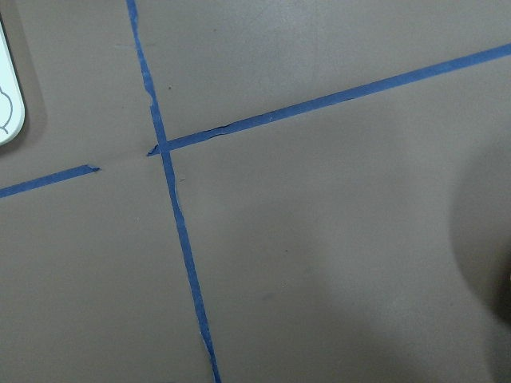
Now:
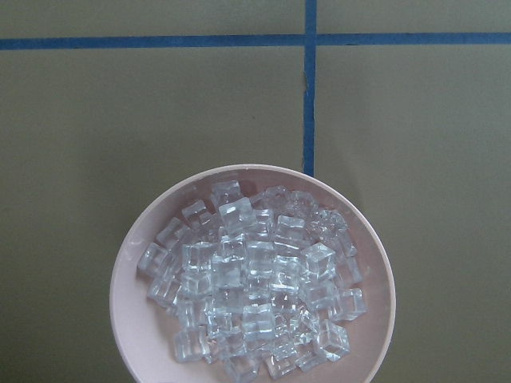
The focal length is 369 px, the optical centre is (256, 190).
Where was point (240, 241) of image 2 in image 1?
out of view
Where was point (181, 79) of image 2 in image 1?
[458, 100]
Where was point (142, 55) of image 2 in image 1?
[413, 88]
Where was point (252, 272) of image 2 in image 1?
out of view
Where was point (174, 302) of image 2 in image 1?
out of view
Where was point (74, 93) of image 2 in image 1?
[353, 141]
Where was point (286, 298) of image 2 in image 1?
out of view
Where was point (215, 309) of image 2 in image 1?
out of view
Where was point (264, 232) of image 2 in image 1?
out of view
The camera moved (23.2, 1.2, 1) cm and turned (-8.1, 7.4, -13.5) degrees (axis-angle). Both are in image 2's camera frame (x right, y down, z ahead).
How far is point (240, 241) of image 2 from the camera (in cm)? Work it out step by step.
Same point in image 1: out of view, so can't triangulate
Depth by eye ≈ 28.5 cm
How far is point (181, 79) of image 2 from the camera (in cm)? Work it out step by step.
Same point in image 1: (458, 100)
Lens distortion: small
Corrected for the turn = (458, 100) rotated by (8.1, -7.4, 13.5) degrees = (426, 94)
Disparity in x = 426 − 181 = 245 px
Pixels from centre = 426 − 256 = 170 px
Depth = (focal length × move right − pixels from centre × move ahead) ÷ disparity = (369 × 23.2 − 170 × 1) ÷ 245 = (8560.8 − 170) ÷ 245 = 8390.8 ÷ 245 = 34.2 cm
